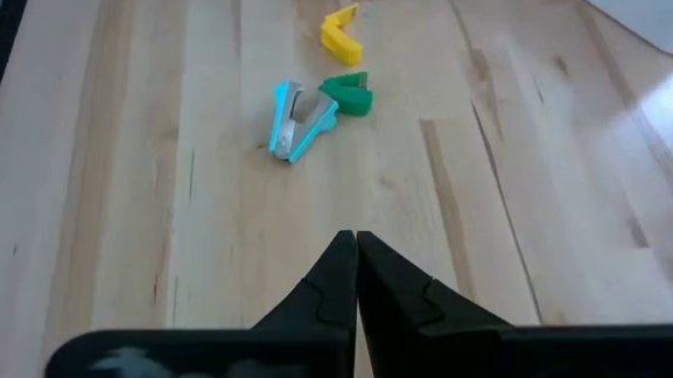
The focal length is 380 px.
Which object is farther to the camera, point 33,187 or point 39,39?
point 39,39

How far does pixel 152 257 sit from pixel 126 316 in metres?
0.037

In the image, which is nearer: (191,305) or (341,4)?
(191,305)

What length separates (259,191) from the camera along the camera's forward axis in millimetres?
256

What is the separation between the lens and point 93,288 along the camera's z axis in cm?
22.5

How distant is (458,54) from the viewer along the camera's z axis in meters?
0.312

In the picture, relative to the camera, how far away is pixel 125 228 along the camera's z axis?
0.792 feet

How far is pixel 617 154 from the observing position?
0.913ft

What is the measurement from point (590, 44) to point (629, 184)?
0.130 meters

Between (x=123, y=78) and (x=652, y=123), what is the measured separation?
16.04 inches

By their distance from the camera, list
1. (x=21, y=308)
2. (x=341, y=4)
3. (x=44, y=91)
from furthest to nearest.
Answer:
(x=341, y=4) > (x=44, y=91) > (x=21, y=308)

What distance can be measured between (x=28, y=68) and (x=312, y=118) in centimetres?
23.2

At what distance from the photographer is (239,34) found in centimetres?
31.3

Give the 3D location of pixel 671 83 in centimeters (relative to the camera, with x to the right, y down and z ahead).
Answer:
(26.7, -8.4, 30.7)

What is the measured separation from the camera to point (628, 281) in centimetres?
24.0

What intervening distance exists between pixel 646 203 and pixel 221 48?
0.334 m

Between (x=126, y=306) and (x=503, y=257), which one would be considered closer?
(x=126, y=306)

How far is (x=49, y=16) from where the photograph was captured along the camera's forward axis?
0.314 metres

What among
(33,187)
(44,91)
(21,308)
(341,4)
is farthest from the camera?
(341,4)

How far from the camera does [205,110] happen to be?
281 millimetres

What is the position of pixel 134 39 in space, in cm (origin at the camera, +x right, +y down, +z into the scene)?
(-16.6, -12.4, 30.8)

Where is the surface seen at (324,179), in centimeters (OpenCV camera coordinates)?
(-0.8, -0.7, 26.1)

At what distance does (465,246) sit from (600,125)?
150 millimetres
